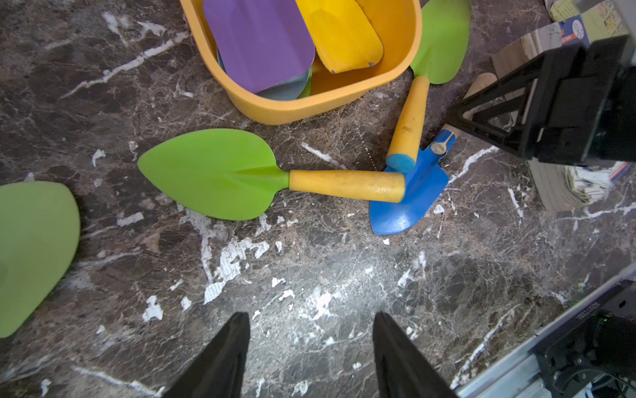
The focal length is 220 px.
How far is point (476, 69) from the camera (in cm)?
26.8
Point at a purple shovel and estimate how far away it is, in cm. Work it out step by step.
Pixel: (259, 29)
Endpoints: (219, 50), (302, 18)
Span in pixels = sqrt((302 - 219)**2 + (50 - 18)**2) = 89 px
Actual span ~ 6.9 cm
Distance from the camera = focal length * actual span / span in pixels = 220 * 6.9 / 89 = 17.1 cm
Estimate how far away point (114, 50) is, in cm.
17.8
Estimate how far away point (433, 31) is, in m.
0.24
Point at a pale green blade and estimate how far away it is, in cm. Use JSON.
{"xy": [440, 54], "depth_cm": 24.7}
